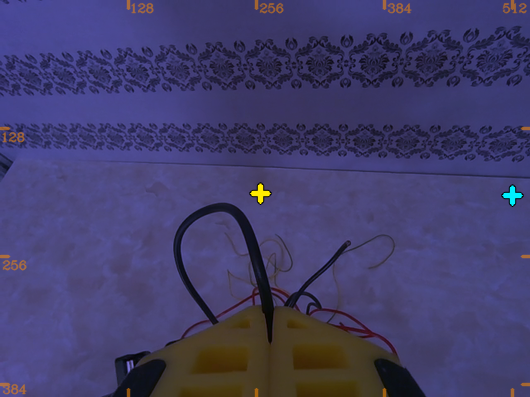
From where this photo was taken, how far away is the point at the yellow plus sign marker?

0.543 m

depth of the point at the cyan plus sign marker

0.465 m

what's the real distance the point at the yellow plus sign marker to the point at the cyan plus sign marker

0.372 m

